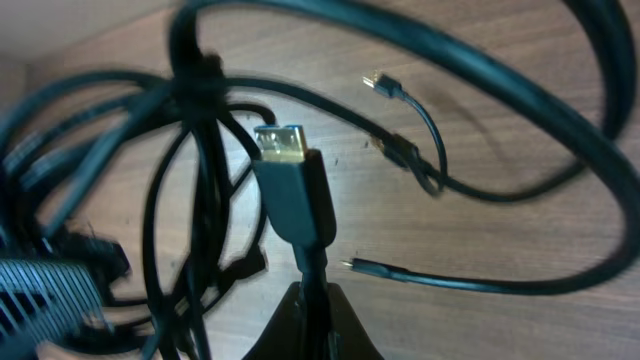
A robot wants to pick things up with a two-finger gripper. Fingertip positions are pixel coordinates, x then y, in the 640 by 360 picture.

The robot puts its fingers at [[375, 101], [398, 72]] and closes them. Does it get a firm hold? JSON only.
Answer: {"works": true}

